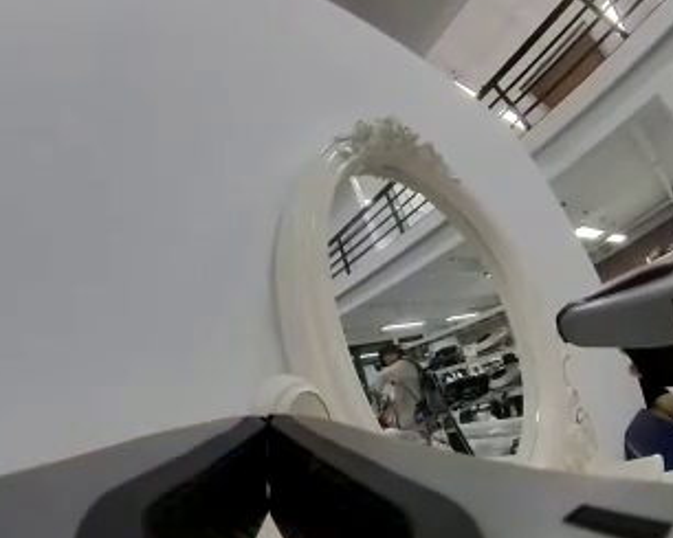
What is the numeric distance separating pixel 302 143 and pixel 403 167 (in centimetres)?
20.5

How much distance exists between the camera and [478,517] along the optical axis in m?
0.055

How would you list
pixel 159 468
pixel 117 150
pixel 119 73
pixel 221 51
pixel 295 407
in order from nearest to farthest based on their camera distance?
pixel 159 468, pixel 295 407, pixel 117 150, pixel 119 73, pixel 221 51

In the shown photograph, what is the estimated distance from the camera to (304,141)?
1.766 feet

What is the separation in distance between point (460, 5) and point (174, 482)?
16.709 feet

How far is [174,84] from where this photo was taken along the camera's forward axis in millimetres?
445

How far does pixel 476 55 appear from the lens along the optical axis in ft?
14.815

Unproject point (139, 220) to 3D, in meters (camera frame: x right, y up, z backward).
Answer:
(-0.218, 0.053, -0.324)

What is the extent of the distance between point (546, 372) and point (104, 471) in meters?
0.708

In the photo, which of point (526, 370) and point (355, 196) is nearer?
point (355, 196)

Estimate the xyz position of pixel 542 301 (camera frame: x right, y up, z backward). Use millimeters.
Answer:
(423, -70, -657)

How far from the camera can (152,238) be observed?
1.066ft

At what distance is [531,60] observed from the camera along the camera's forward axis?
3.052 m

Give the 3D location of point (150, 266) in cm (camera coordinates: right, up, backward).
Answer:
(-19.3, 0.0, -31.1)

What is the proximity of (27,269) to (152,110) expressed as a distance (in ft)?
0.951

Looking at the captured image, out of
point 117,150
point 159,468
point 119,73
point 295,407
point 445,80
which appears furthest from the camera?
point 445,80

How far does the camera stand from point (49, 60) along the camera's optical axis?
0.334 meters

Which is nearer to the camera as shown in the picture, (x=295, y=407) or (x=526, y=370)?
(x=295, y=407)

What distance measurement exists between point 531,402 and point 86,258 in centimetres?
72.6

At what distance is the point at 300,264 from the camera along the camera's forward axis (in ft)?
1.227

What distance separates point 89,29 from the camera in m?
0.403

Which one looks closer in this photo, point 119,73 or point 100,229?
point 100,229

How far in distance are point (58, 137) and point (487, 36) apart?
5.720 meters
